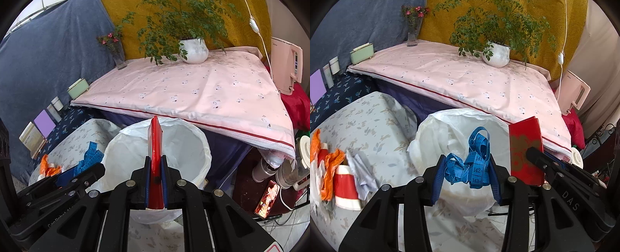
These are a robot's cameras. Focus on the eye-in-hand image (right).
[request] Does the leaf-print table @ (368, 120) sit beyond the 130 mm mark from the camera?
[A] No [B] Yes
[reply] B
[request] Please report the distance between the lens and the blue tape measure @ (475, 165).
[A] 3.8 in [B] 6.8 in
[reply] A
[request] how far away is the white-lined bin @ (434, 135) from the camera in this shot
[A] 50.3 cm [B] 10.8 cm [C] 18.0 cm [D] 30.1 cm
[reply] D
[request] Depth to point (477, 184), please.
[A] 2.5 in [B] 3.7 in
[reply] B
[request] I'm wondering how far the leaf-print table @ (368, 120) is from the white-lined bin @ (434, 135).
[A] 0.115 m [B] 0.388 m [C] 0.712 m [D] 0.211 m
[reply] D
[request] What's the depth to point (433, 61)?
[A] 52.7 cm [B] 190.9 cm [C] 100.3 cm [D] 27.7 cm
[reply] A
